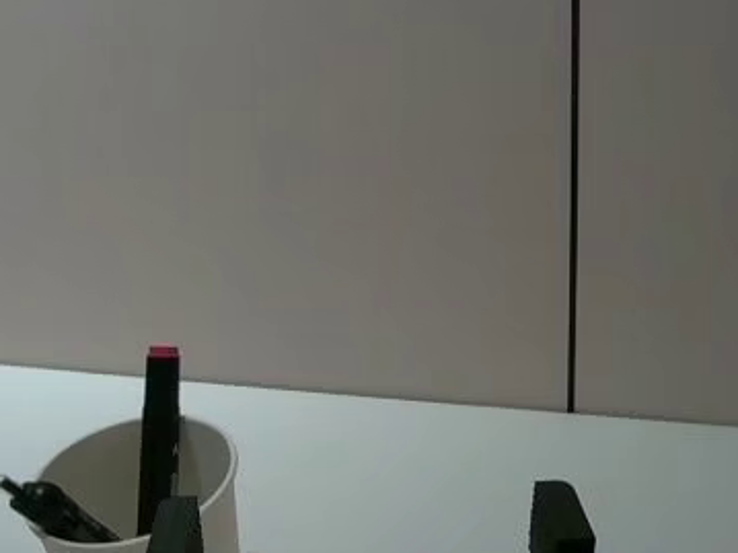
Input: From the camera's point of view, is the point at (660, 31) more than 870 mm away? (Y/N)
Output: N.
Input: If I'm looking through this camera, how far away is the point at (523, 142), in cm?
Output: It's about 47.8 cm away.
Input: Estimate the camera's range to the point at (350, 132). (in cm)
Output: 50.4 cm.
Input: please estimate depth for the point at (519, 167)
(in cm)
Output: 48.5 cm or so.
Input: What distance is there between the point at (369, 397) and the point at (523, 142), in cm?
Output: I'd say 21.9 cm.
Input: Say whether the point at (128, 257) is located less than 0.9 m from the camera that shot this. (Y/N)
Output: Y.
